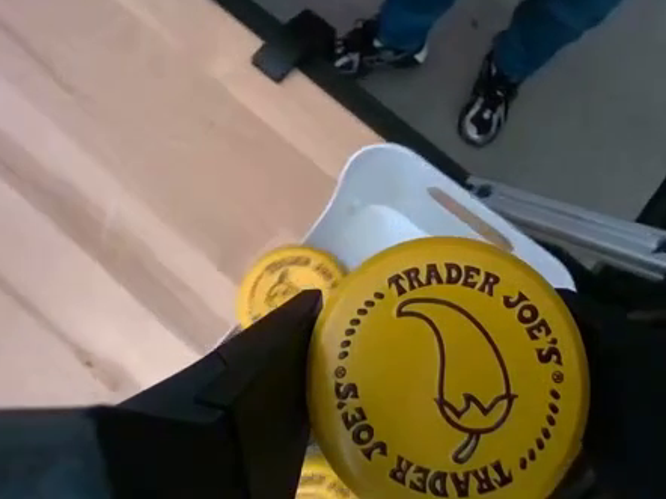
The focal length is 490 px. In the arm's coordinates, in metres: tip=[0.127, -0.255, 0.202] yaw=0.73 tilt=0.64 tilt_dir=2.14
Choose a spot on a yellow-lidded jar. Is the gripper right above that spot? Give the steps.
Yellow-lidded jar: pixel (448, 368)
Where the gripper would land: (434, 319)
Gap right in the picture ≈ -0.003 m
Gap up in the picture ≈ -0.011 m
Picture right, in the arm's axes = (cos(yaw), sin(yaw)) = (cos(0.73), sin(0.73)) = (0.745, 0.667)
Picture up, in the arm's axes = (-sin(yaw), cos(yaw)) = (-0.667, 0.745)
Move = gap right * picture right + gap up * picture up = -0.003 * (0.745, 0.667) + (-0.011) * (-0.667, 0.745) = (0.005, -0.010) m
New position = tip + move = (0.127, -0.255) + (0.005, -0.010) = (0.132, -0.265) m
Length of the move = sqrt(0.005^2 + (-0.010)^2) = 0.011 m
Lined up (within 0.02 m)? 0.011 < 0.02, so yes
